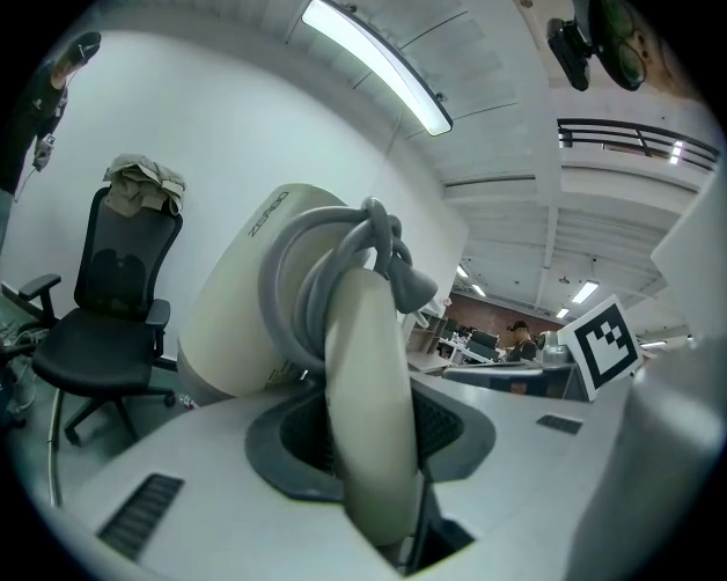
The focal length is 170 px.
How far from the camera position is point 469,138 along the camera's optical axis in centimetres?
109.0

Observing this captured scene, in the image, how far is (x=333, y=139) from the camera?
1.011 metres

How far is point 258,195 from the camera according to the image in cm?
86.0

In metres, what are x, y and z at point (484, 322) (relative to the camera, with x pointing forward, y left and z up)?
(4.762, -3.747, -1.000)

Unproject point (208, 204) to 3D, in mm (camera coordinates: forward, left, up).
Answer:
(711, 848, 471)

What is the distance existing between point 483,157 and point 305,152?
5.189 feet

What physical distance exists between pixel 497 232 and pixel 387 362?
3.047 metres

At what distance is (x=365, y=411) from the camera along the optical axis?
0.207 feet

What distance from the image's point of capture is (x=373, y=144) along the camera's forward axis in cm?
119.3

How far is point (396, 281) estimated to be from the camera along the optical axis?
0.108 m

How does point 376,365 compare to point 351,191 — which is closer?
point 376,365

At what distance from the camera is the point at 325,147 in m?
0.998

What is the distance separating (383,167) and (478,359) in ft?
12.284

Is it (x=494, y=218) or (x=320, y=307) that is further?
(x=494, y=218)

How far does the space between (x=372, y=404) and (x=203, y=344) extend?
9.1 cm

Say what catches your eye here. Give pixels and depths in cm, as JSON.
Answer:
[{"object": "barrel", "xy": [243, 318], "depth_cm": 7.6}]

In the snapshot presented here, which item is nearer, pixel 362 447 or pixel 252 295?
pixel 362 447

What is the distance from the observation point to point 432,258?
1982mm
